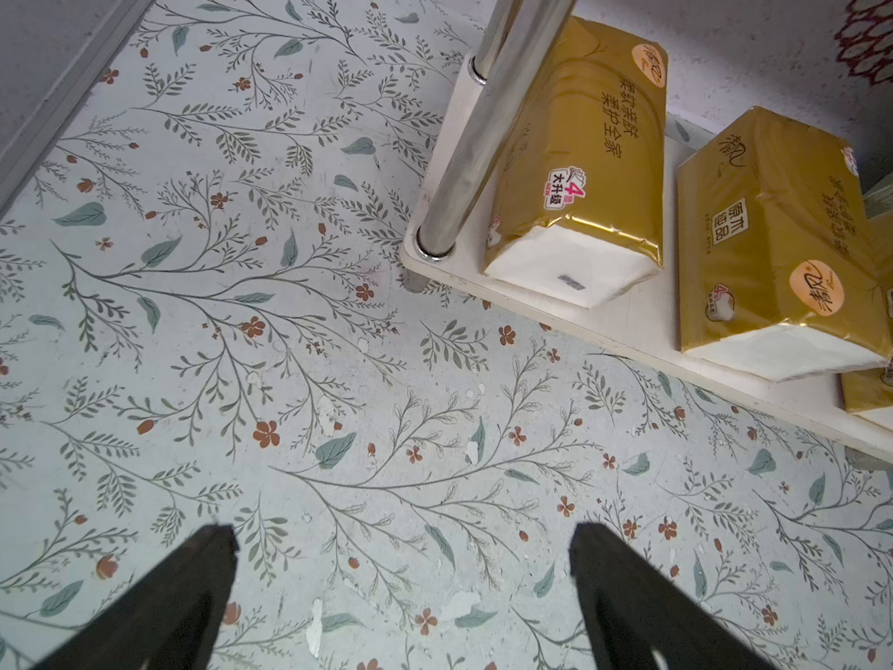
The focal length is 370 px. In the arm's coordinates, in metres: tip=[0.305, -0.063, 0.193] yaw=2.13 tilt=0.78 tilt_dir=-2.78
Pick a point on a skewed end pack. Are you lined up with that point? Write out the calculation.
Skewed end pack: pixel (782, 312)
Going straight down, the gripper lands at: (362, 484)
Gap right in the picture ≈ 0.224 m
Gap up in the picture ≈ 0.091 m
Picture right, in the arm's axes = (cos(yaw), sin(yaw)) = (cos(2.13), sin(2.13)) = (-0.531, 0.848)
Picture up, in the arm's axes = (-sin(yaw), cos(yaw)) = (-0.848, -0.531)
Move = gap right · picture right + gap up · picture up = 0.224 · (-0.531, 0.848) + 0.091 · (-0.848, -0.531) = (-0.196, 0.142) m
New position = tip + move = (0.305, -0.063) + (-0.196, 0.142) = (0.109, 0.079) m
Distance to move = √((-0.196)² + 0.142²) = 0.242 m
Lined up (within 0.02 m)? 0.242 ≥ 0.02, so no
